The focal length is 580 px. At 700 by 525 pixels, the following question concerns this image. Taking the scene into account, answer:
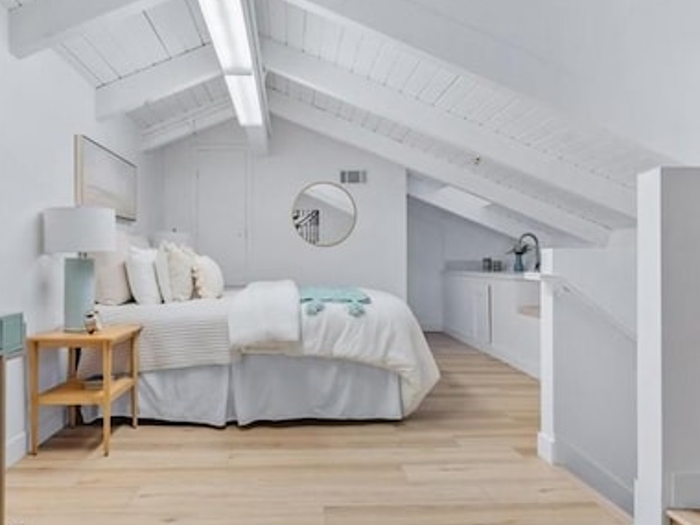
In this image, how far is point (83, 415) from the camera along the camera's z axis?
133 inches

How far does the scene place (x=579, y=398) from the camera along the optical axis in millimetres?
2894

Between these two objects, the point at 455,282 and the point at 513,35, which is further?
the point at 455,282

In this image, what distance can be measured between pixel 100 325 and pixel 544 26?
278 centimetres

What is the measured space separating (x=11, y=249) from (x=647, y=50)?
3.17 metres

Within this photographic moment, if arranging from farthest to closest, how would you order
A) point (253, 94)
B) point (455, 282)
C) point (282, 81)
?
point (455, 282) > point (282, 81) > point (253, 94)

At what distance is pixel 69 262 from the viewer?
9.99 ft

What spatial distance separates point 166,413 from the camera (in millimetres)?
3367

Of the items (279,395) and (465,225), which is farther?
(465,225)

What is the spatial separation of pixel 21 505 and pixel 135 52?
286cm

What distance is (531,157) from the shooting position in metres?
4.22

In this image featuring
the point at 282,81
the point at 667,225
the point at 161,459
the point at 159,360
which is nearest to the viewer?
the point at 667,225

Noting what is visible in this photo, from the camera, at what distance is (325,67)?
14.6 feet

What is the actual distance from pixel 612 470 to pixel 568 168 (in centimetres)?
206

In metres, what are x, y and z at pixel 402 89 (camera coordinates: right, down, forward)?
(0.38, -1.30, 4.35)

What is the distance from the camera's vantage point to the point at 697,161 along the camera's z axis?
284cm

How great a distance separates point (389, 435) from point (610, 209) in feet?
7.89

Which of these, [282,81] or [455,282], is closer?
[282,81]

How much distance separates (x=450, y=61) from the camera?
287cm

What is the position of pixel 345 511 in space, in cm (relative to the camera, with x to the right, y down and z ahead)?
(-2, 95, 222)

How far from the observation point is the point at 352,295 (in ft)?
13.2

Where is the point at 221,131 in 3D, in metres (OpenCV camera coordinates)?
(-1.39, -1.41, 6.16)

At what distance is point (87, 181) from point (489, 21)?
8.65 ft
